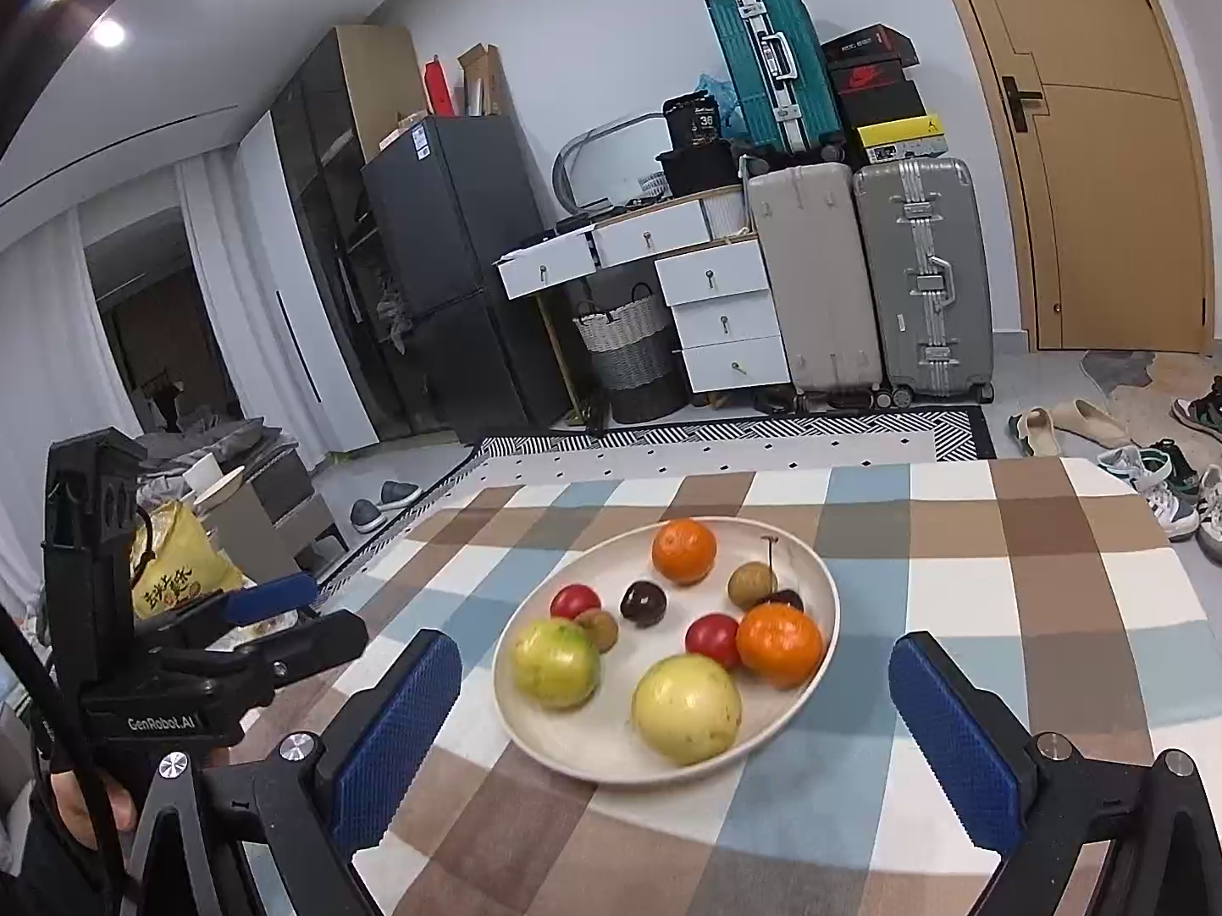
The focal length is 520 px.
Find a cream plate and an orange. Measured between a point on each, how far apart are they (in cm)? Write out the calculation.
Cream plate: pixel (591, 742), depth: about 24.4 cm
Orange: pixel (779, 642), depth: about 22.8 cm
Difference across the image: about 10.9 cm
Depth difference = 24.4 - 22.8 = 1.6 cm
Distance = sqrt(difference across the image^2 + depth difference^2) = sqrt(10.9^2 + 1.6^2) = 11.0 cm
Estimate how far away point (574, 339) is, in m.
2.047
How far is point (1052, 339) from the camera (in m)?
1.532
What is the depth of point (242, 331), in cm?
237.3
